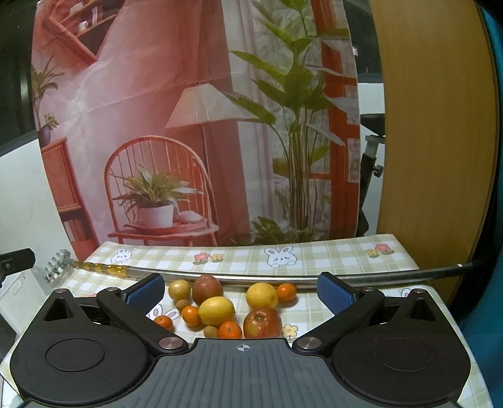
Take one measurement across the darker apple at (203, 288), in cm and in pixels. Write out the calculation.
Real span ≈ 5.7 cm
Opposite edges: (192, 294), (219, 282)
Span in pixels = √((219 - 192)² + (294 - 282)²) = 30 px
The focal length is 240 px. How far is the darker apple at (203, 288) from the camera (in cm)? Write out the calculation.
Distance from the camera = focal length × real span / span in pixels = 240 × 5.7 / 30 = 45.6 cm
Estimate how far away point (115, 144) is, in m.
0.709
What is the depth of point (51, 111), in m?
0.640
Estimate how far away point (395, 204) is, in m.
0.541
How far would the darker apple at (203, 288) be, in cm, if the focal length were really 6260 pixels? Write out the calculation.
Distance from the camera = focal length × real span / span in pixels = 6260 × 5.7 / 30 = 1189.4 cm
